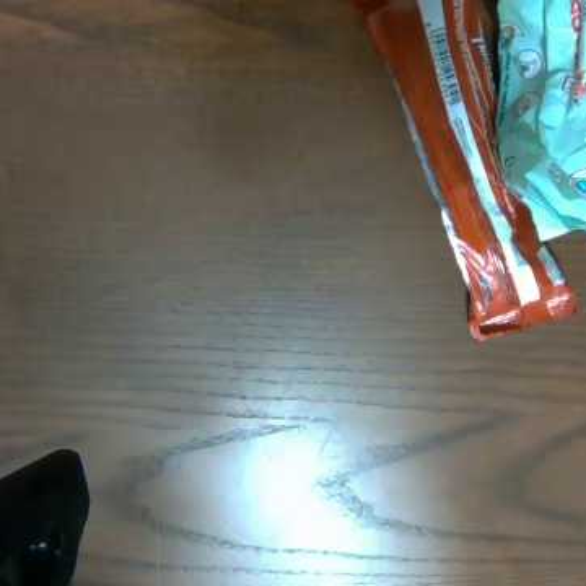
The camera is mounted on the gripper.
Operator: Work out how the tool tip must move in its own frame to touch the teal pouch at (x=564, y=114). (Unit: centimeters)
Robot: Using the gripper's own axes, the move from the fingertips to the teal pouch at (x=564, y=114) is 9.0 cm right, 4.4 cm up and 15.1 cm forward.
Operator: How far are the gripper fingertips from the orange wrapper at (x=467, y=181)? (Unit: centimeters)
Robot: The distance from the fingertips to the orange wrapper at (x=467, y=181) is 16.7 cm.
